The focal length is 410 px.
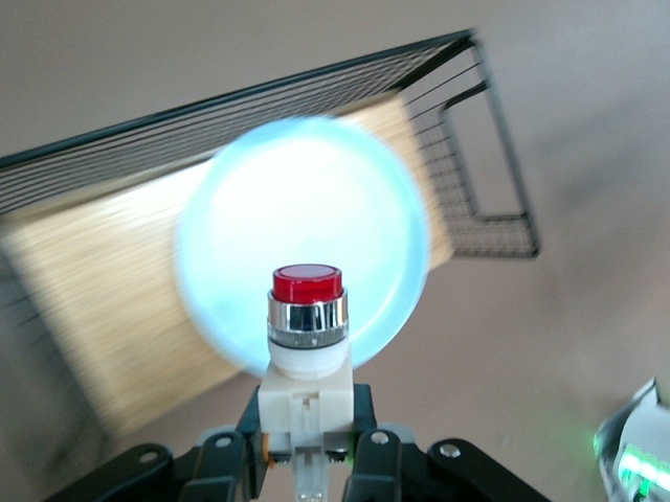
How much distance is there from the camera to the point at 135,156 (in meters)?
0.250

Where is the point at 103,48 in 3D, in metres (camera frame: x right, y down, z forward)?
(-0.220, -0.194, 0.376)

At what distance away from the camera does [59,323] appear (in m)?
0.271

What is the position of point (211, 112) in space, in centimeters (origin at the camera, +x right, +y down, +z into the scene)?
(-6.8, -7.7, 21.9)

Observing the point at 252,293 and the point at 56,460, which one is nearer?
the point at 252,293

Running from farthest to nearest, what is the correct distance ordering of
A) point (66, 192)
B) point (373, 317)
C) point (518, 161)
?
point (518, 161) > point (373, 317) > point (66, 192)

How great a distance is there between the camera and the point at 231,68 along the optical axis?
1.389 feet

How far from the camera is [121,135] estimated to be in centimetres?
20.4

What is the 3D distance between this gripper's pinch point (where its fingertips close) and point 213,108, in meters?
0.156

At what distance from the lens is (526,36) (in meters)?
0.590

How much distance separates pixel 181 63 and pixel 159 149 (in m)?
0.201

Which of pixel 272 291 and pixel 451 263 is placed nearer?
pixel 272 291

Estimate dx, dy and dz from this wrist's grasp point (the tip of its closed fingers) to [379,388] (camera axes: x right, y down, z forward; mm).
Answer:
(63, 106, 349)

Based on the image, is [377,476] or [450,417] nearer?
[377,476]

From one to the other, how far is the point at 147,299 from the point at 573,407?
68.2 cm

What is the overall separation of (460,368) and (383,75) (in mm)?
421

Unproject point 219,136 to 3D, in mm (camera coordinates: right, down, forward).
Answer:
(-81, -82, 277)

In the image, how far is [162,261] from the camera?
29.4cm

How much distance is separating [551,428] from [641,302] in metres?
0.295

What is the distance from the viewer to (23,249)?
10.29 inches

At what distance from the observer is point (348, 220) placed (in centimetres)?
32.0

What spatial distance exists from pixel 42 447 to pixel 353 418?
0.396m

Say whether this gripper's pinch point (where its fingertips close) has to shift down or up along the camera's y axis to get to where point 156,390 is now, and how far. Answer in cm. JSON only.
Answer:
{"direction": "down", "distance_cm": 3.7}

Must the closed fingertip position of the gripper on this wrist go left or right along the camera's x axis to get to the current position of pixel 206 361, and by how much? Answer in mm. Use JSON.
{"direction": "left", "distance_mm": 90}

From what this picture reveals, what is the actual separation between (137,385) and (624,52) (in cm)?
86.1

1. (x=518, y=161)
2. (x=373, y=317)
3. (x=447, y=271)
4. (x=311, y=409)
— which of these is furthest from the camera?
(x=518, y=161)

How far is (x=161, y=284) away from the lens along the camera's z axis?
0.964ft
